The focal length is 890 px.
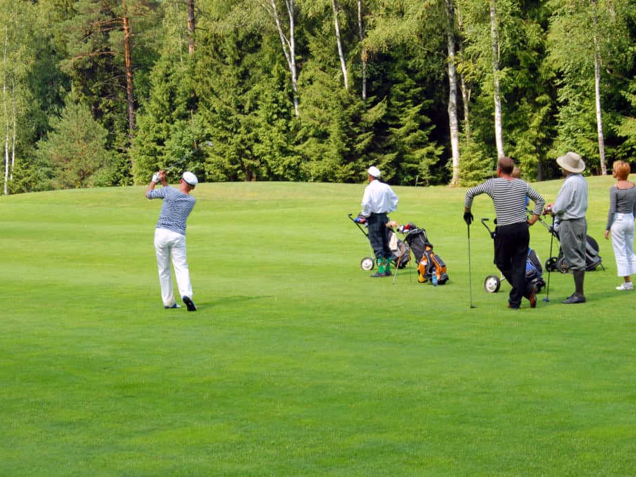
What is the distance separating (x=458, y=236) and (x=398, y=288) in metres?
12.2

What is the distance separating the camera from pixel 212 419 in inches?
276

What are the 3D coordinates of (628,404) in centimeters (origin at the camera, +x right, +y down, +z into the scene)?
(251, 134, 725)

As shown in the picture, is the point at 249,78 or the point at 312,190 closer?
the point at 312,190

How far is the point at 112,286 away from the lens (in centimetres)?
1616

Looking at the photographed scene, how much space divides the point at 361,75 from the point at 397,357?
54675 millimetres

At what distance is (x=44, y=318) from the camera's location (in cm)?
1227

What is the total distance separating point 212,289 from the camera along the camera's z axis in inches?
621

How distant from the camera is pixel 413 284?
16.2m

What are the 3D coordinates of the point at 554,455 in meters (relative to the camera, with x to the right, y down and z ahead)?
(1.58, 1.45, 5.97)

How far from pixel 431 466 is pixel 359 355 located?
3.67 meters

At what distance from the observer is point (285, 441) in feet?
21.1

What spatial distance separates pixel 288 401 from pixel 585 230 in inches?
302

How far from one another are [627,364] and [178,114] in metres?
67.6

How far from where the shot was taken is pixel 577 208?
531 inches

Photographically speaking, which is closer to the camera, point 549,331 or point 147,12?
point 549,331

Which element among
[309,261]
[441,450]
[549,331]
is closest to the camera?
[441,450]

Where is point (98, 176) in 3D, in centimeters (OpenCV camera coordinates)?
(-1831, -519, 7437)

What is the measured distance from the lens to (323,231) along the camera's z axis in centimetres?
2853

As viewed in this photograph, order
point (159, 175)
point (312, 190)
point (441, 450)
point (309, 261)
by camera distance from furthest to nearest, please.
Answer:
point (312, 190), point (309, 261), point (159, 175), point (441, 450)

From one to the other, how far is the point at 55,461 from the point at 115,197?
132 feet

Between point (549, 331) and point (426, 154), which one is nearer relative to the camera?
point (549, 331)

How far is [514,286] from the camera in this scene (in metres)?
12.6
